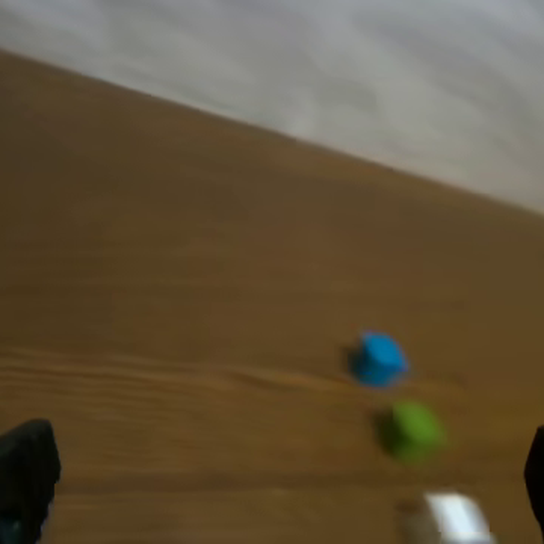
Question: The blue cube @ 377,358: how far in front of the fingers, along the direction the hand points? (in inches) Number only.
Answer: 8.7

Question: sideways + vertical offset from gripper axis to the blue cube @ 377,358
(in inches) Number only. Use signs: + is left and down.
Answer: -2.0, 5.5

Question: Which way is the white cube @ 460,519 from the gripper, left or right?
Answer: right

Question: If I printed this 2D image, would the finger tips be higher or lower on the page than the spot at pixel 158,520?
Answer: higher

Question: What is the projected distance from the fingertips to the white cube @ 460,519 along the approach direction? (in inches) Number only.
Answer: 4.9

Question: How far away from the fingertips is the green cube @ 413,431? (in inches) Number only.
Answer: 9.5

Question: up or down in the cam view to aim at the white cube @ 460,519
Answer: down

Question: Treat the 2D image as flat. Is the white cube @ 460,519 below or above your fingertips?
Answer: below

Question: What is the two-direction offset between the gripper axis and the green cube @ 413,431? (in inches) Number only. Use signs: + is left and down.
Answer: -2.8, 6.2

